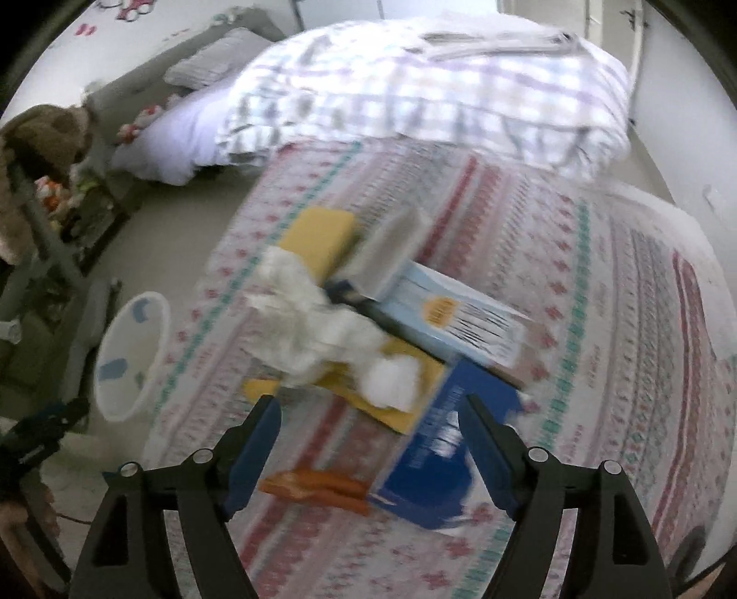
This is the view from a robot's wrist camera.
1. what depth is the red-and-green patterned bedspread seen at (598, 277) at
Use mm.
Approximately 211 mm.
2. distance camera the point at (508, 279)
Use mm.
The point at (508, 279) sits about 226 mm away.
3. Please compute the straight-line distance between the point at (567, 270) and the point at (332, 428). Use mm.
My estimate is 250 mm.
